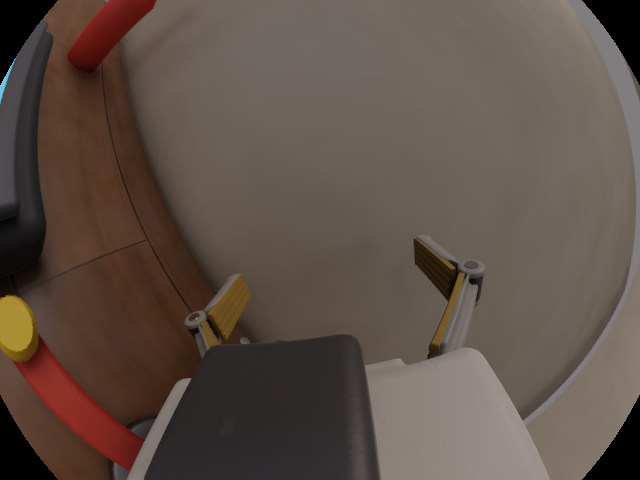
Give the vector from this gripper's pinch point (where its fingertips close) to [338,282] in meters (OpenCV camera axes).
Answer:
(0.014, 0.022, 0.058)

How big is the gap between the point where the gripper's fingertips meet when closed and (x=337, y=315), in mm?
94

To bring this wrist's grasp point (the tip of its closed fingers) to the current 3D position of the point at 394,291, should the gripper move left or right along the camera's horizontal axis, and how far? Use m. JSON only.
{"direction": "right", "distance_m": 0.079}

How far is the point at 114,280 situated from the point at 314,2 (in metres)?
0.365

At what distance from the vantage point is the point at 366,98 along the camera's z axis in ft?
0.602

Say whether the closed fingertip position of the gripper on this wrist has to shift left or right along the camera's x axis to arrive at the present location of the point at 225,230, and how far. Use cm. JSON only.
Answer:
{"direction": "left", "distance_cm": 11.0}

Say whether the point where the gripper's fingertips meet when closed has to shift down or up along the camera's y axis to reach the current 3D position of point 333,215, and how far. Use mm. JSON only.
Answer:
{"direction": "up", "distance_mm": 48}

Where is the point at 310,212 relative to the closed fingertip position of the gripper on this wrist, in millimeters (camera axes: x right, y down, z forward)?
(-16, -51, 41)

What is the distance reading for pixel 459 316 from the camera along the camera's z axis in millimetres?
77

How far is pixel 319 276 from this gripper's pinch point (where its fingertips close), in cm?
5.9

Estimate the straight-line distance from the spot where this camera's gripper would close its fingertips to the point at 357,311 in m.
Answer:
0.096

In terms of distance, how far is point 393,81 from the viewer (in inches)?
6.96

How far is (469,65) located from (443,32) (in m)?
0.058

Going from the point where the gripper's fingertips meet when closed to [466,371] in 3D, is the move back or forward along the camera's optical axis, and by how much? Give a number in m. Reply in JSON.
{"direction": "back", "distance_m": 0.136}

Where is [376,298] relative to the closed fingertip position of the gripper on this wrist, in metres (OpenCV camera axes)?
(0.058, 0.043, 0.061)

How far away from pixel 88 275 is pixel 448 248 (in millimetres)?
340

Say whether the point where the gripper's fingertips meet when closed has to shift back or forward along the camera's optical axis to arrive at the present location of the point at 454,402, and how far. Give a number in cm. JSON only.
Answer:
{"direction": "back", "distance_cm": 14.2}

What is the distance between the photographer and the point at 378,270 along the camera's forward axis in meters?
0.225

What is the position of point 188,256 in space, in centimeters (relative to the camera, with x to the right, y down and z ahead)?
(-14.9, 1.9, 21.0)

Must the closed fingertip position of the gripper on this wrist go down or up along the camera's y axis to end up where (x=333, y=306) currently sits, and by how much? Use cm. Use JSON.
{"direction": "down", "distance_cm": 5.2}
